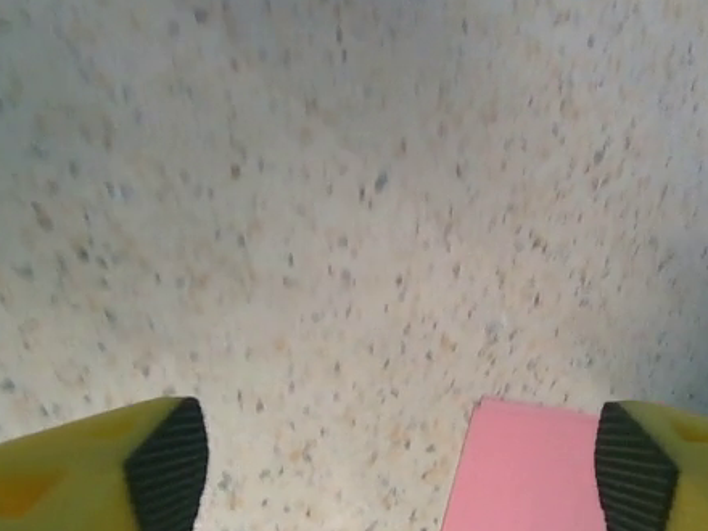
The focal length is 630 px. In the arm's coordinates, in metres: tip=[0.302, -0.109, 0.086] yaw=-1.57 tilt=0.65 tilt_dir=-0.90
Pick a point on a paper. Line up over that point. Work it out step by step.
Paper: pixel (528, 499)
Where the gripper would land: (244, 311)
Offset right in the picture: about 0.097 m
Offset up in the picture: about -0.079 m
Picture right, in the arm's axes = (cos(yaw), sin(yaw)) = (cos(-1.57), sin(-1.57)) = (0.001, -1.000)
Picture up, in the arm's axes = (-sin(yaw), cos(yaw)) = (1.000, 0.001)
Move = offset right * picture right + offset up * picture up = 0.097 * (0.001, -1.000) + (-0.079) * (1.000, 0.001) = (-0.079, -0.097) m
Goal = tip + move = (0.302, -0.109) + (-0.079, -0.097) = (0.223, -0.206) m
Distance to move = sqrt((-0.079)^2 + (-0.097)^2) = 0.125 m
Lined up to begin with (within 0.02 m)? 0.125 >= 0.02, so no
